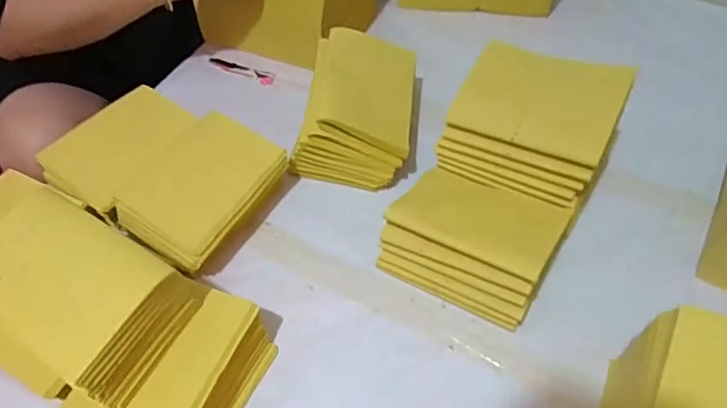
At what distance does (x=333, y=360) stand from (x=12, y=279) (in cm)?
30.5

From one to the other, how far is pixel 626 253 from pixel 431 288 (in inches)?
8.67

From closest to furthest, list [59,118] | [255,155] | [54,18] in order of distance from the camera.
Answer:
1. [255,155]
2. [54,18]
3. [59,118]

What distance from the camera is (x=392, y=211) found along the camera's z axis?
561 millimetres

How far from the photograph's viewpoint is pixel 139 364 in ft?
1.499

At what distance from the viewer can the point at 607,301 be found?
573 millimetres

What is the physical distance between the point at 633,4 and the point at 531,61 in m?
0.399

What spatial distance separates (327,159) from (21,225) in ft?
1.040

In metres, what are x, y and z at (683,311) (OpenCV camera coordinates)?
(0.227, 0.077, 0.391)

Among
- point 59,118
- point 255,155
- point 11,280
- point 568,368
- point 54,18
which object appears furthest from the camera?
point 59,118

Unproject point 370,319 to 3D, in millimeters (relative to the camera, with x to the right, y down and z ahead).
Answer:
(7, 123, 572)

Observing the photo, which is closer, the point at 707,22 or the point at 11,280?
the point at 11,280

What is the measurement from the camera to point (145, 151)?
617mm

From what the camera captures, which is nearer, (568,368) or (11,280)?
(11,280)

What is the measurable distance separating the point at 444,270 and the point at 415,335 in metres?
0.075

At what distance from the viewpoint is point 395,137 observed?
2.048ft

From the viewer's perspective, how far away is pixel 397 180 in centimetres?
67.3

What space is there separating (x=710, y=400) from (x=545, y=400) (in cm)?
17.2

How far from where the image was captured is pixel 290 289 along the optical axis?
1.945ft

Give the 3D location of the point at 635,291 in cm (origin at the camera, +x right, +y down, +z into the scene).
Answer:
(28.4, 9.2, 57.3)

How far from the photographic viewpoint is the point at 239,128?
0.622 metres

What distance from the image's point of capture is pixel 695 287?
56.4 cm

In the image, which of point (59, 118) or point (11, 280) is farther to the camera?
point (59, 118)
